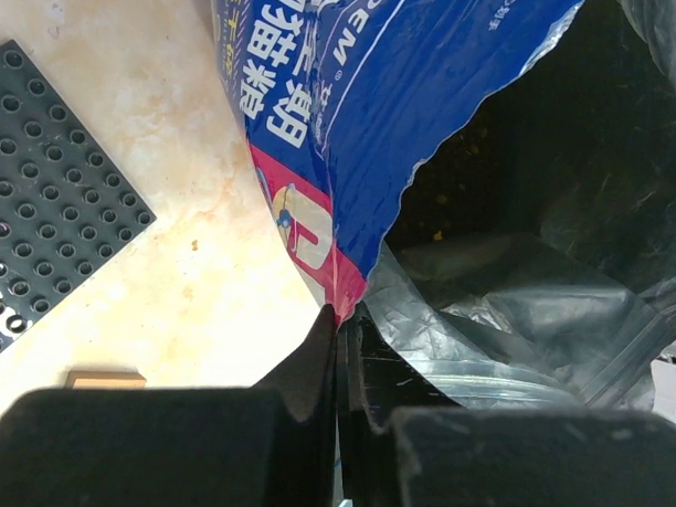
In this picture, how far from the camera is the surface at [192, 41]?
32.6 cm.
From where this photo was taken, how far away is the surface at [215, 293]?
38.9 cm.
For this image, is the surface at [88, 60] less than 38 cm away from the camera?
Yes.
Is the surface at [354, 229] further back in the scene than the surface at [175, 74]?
No.
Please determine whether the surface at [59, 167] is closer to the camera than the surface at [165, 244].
Yes.
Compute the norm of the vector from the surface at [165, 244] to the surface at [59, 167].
8.9 cm.
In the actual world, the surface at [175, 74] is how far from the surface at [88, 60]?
5.5 cm.
